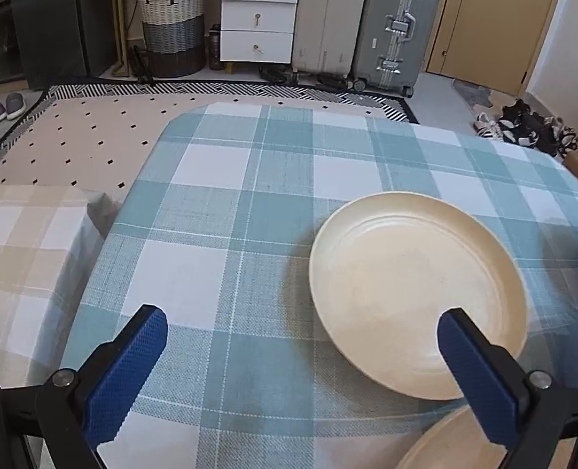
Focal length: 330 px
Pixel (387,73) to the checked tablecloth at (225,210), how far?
188.8 cm

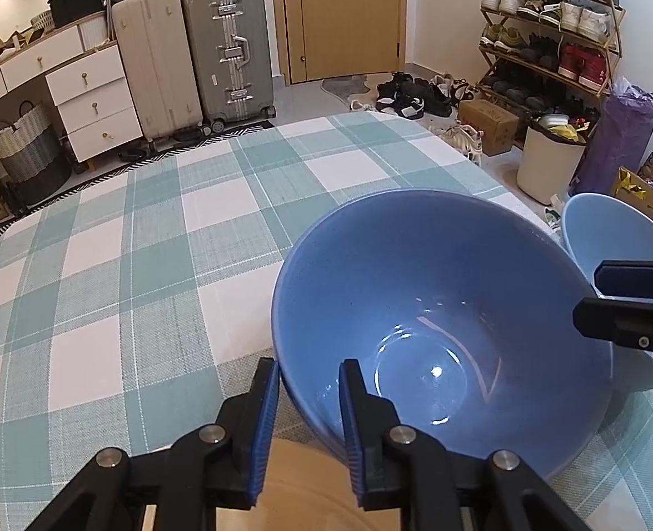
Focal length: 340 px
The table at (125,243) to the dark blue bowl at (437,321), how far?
38.7 cm

